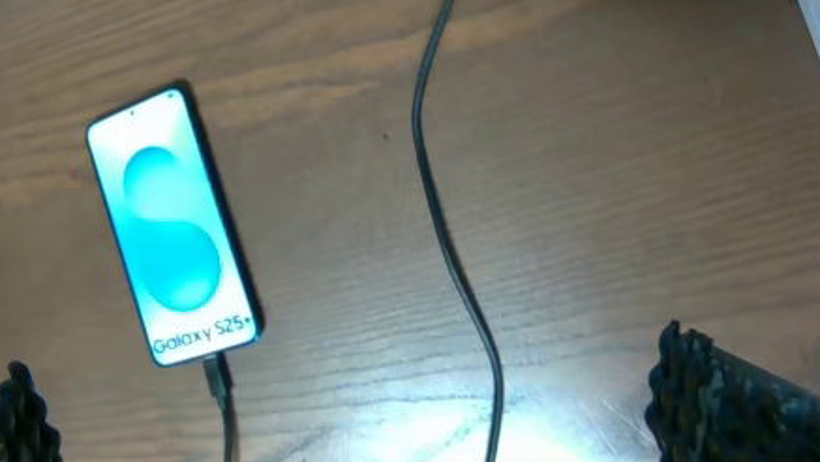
Suppose a robot must pull the phone at column 145, row 139, not push it, so it ends up further off-centre in the image. Which side of the phone at column 145, row 139 should the gripper hold, right or left?
[A] left [B] right
Answer:
A
Counting pixel columns from the left edge, does the phone at column 145, row 139 come after the middle column?
[A] yes [B] no
Answer:
B
